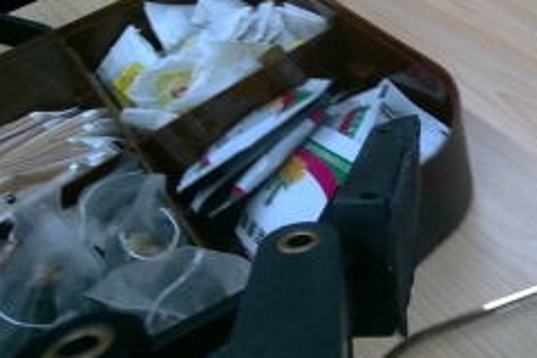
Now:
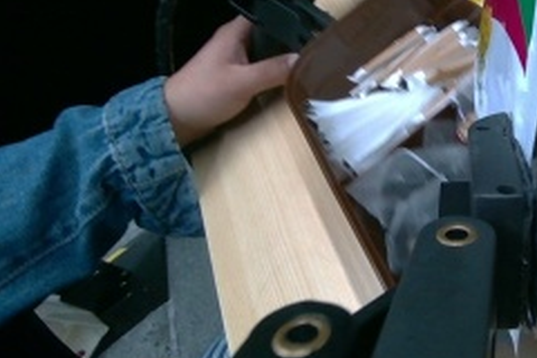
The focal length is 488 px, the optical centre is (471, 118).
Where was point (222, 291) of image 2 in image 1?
out of view
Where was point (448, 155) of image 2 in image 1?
out of view
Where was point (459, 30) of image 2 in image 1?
[88, 120]
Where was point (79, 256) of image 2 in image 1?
out of view
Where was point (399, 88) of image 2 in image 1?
out of view
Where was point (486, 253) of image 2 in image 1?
on the gripper
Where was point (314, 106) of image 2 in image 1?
out of view
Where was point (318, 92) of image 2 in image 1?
out of view
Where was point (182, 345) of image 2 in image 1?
out of view
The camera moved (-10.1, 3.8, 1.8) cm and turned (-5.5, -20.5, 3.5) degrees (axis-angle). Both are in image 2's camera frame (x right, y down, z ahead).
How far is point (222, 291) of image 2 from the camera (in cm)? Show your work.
Same point in image 1: out of view, so can't triangulate
Depth ≈ 31.3 cm
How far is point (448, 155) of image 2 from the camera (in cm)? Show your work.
Same point in image 1: out of view, so can't triangulate
Depth ≈ 23.2 cm
